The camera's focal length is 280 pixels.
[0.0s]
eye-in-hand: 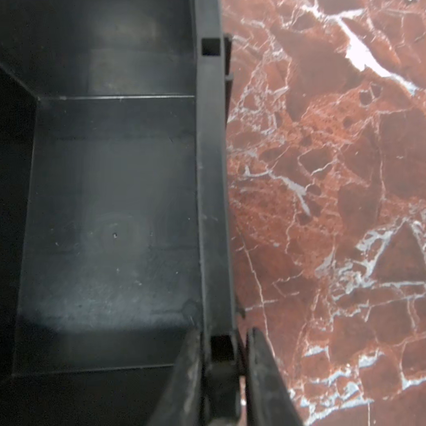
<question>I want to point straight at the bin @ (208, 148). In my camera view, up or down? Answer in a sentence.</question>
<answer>For the jaws to point directly at the bin @ (208, 148), the camera frame direction is up.</answer>
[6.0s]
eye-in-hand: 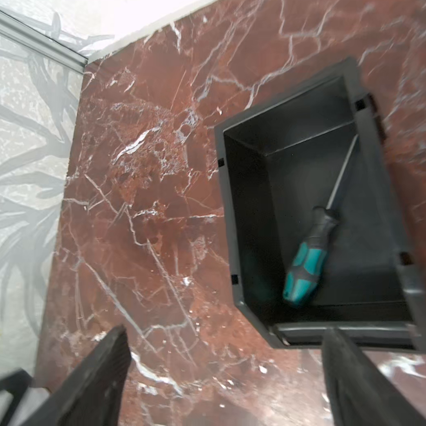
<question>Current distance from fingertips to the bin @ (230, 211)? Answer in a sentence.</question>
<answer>From the fingertips, the distance to the bin @ (230, 211) comes to 13.2 centimeters.</answer>
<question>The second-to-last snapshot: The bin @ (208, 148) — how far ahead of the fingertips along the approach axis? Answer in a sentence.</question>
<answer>The approach depth from the fingertips to the bin @ (208, 148) is about 2.2 centimeters.</answer>
